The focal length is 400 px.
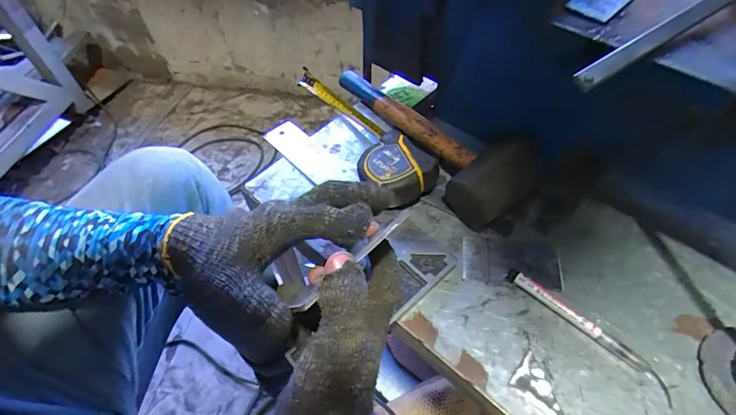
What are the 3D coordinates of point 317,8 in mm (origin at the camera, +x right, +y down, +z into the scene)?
(-134, -529, 1074)

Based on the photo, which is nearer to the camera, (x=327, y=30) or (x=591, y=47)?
(x=591, y=47)

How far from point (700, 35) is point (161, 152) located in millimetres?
527

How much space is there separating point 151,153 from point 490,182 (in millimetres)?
371

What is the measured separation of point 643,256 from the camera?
0.414 meters

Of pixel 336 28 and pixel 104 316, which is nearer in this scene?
pixel 104 316

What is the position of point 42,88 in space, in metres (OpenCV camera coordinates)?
(-0.883, -0.321, 1.096)

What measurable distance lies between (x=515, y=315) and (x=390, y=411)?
34.6cm

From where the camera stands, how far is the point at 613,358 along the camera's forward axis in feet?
1.179

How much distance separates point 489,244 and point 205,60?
1213mm

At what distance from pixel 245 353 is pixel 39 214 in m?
0.343

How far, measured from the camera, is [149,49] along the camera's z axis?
4.303ft

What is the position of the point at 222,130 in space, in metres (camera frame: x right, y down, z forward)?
(-0.454, -0.239, 1.261)

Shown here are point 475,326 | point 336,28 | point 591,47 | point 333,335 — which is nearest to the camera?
point 333,335

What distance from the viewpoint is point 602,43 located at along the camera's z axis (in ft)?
1.079

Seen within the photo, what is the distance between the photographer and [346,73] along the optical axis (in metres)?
0.567

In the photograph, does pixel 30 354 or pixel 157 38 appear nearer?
pixel 30 354

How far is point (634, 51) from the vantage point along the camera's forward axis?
1.017ft

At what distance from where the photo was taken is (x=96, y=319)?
1.270ft

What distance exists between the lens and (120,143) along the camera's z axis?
127.9 cm

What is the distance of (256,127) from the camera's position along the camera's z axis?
1.280 m

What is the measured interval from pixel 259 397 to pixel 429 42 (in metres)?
0.740

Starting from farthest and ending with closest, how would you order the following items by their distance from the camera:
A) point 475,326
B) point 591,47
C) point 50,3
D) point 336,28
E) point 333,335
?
1. point 50,3
2. point 336,28
3. point 475,326
4. point 591,47
5. point 333,335
